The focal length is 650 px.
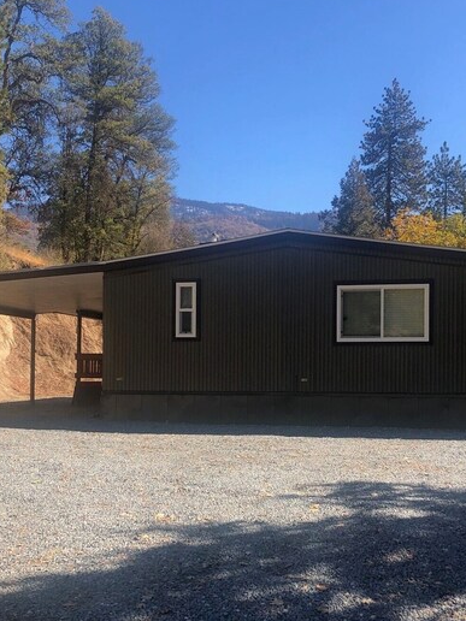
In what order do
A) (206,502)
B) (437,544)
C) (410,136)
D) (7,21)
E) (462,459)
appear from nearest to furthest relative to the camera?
1. (437,544)
2. (206,502)
3. (462,459)
4. (7,21)
5. (410,136)

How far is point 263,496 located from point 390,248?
740cm

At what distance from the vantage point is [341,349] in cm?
1208

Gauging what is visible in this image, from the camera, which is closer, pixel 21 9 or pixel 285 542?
pixel 285 542

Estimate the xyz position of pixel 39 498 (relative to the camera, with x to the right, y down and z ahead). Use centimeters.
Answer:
(-167, 162, 548)

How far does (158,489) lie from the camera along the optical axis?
5900 millimetres

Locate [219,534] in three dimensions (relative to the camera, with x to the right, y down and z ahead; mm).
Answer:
(-91, 1537, 4319)

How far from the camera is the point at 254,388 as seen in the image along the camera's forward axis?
12394 millimetres

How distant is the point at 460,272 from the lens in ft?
38.3

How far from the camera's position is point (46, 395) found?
22.9 metres

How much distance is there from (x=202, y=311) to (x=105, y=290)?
2.12 m

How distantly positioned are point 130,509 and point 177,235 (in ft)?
134

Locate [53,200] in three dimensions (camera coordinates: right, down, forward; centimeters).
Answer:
(-848, -515, 3137)

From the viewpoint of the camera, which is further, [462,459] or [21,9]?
[21,9]

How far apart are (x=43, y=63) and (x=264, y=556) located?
31.2 metres

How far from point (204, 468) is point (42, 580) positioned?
3632 millimetres

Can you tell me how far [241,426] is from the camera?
11804mm

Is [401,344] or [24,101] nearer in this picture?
[401,344]

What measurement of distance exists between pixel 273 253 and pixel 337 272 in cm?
131

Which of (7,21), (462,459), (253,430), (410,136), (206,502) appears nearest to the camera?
(206,502)

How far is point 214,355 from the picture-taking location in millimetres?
12641

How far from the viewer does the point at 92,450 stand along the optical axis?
333 inches

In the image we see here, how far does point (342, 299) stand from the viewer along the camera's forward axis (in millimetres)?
12211
